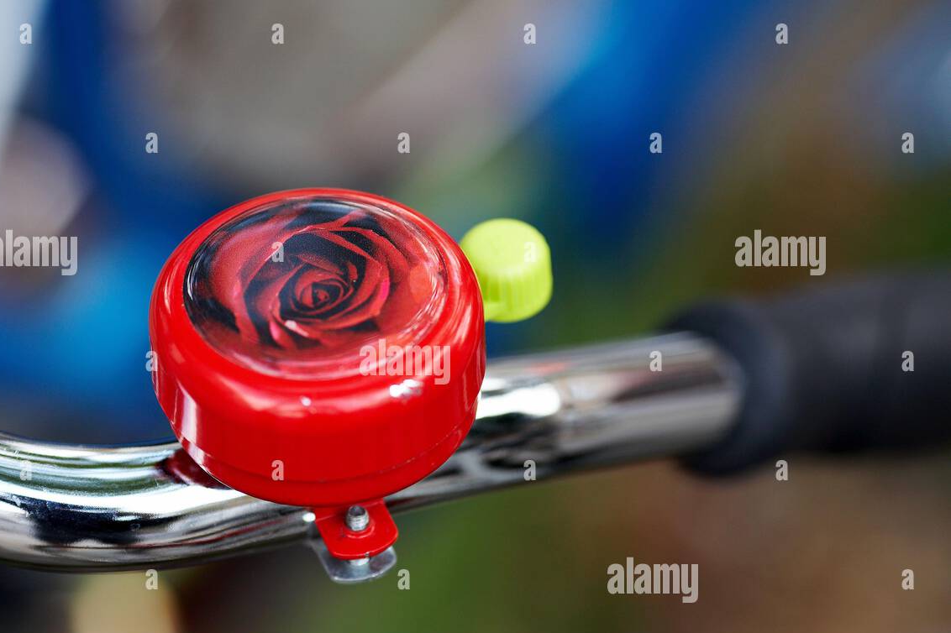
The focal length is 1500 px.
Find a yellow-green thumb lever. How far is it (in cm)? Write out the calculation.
Pixel: (510, 268)
Edge pixels: (492, 220), (526, 316)
Span in pixels = √((526 − 492)² + (316 − 220)²) = 102 px
Physical span ≈ 2.0 cm
Distance from the camera = focal length × physical span ÷ span in pixels = 1500 × 2.0 ÷ 102 = 29.4 cm
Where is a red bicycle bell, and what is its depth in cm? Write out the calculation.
Pixel: (321, 353)
Edge pixels: (245, 202), (396, 533)
Span in pixels = √((396 − 245)² + (533 − 202)²) = 364 px
Physical span ≈ 5.9 cm
Distance from the camera = focal length × physical span ÷ span in pixels = 1500 × 5.9 ÷ 364 = 24.3 cm
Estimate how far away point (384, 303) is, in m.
0.244
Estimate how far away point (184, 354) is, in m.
0.243
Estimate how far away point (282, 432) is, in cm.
23.9
